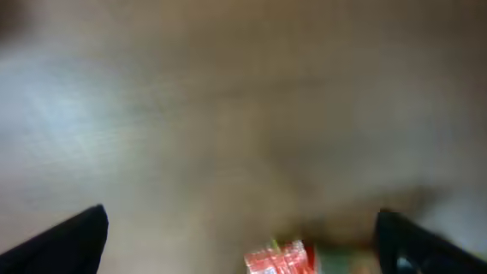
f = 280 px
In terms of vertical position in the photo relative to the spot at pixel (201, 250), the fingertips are further up.
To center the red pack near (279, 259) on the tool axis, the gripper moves 0.027 m to the right and 0.099 m down.
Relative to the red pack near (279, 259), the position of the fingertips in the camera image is higher.
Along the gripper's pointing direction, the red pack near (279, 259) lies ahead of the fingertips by 0.064 m.
